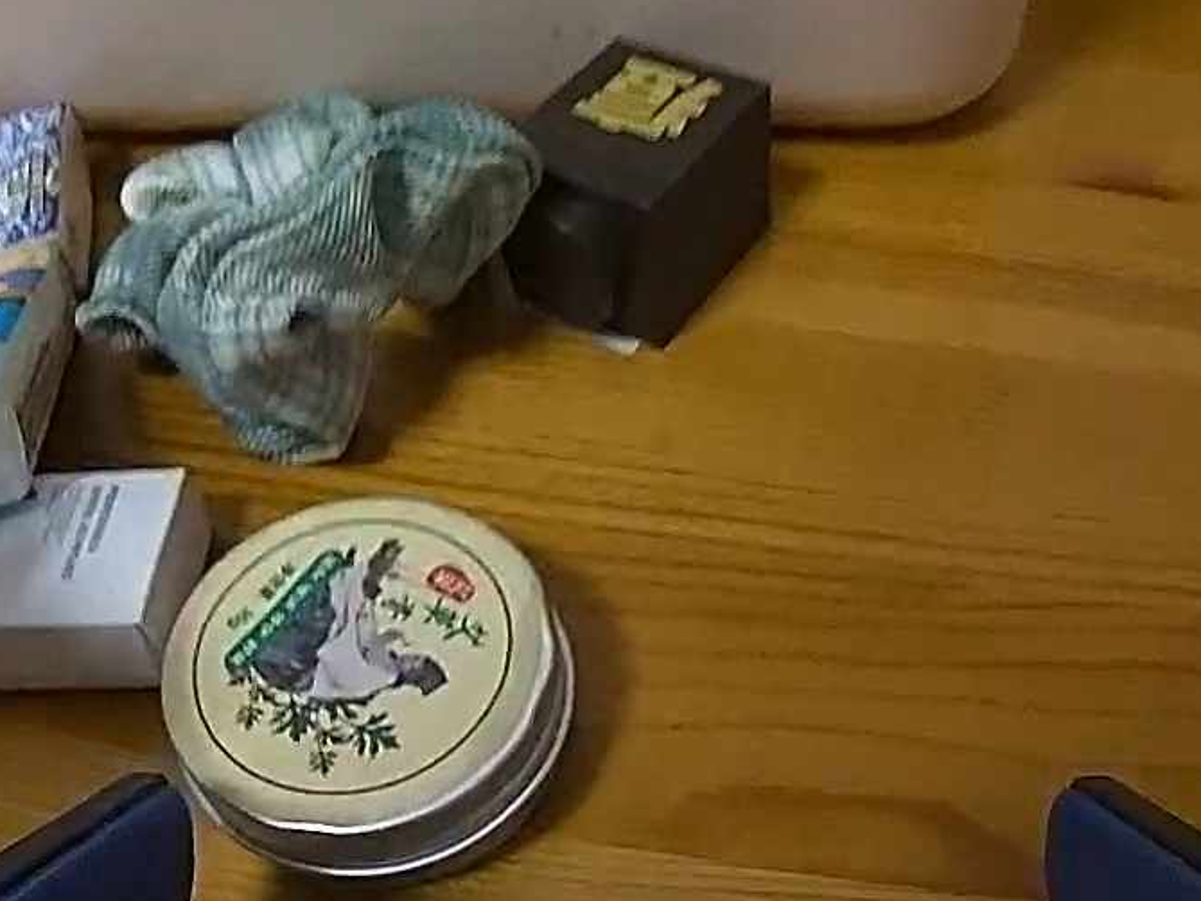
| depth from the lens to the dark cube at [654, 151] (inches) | 8.4 |
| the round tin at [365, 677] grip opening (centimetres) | 5.3 |
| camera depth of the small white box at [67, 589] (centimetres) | 18.2 |
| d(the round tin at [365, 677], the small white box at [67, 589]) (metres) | 0.052 |
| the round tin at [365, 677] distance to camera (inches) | 6.5 |
